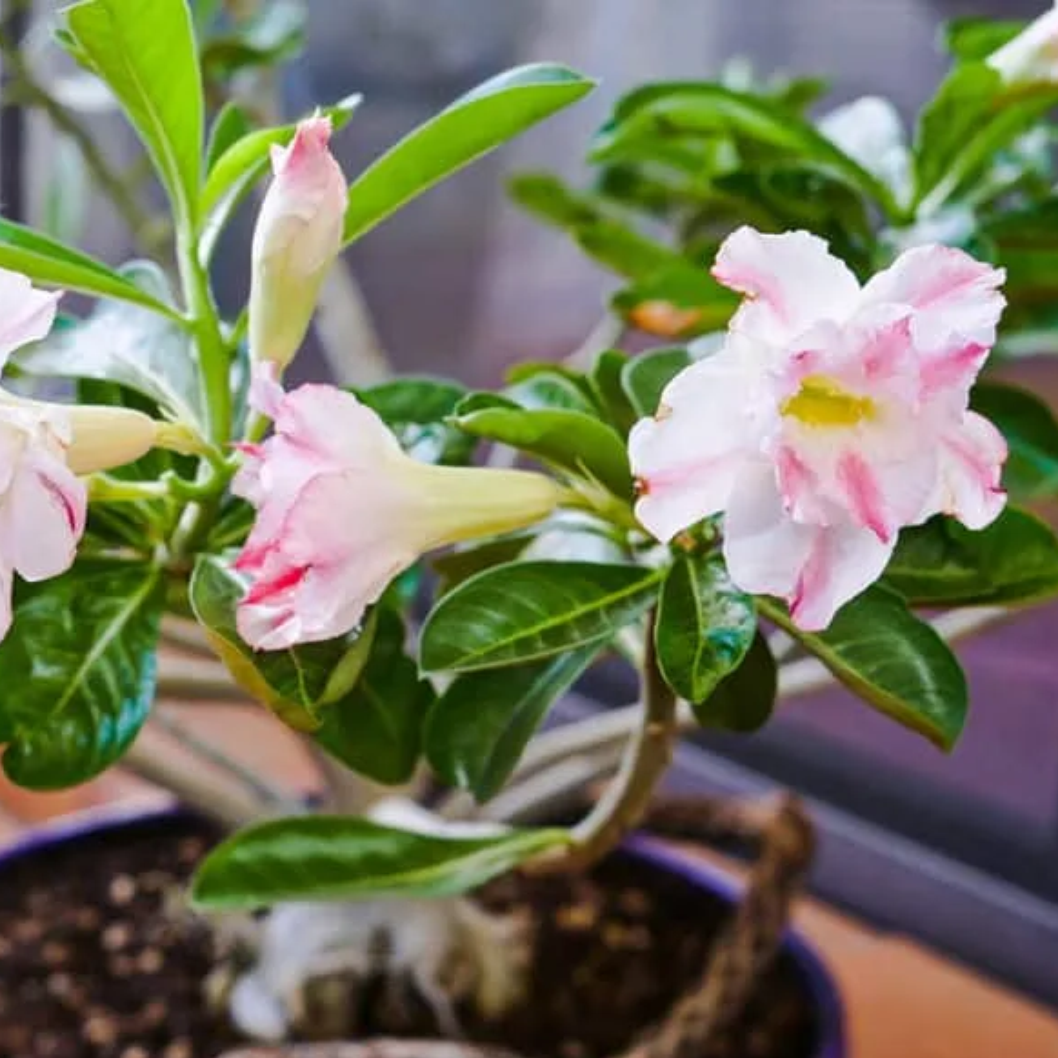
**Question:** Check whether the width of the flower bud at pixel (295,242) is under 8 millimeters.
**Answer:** no

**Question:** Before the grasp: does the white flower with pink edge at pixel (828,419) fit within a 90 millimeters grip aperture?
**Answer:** yes

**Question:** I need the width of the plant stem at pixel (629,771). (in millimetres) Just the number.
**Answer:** 11

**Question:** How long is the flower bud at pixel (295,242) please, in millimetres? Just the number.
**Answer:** 55

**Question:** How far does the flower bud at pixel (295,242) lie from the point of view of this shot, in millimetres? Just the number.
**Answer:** 602

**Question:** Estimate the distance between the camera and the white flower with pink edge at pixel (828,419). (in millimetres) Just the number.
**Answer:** 537

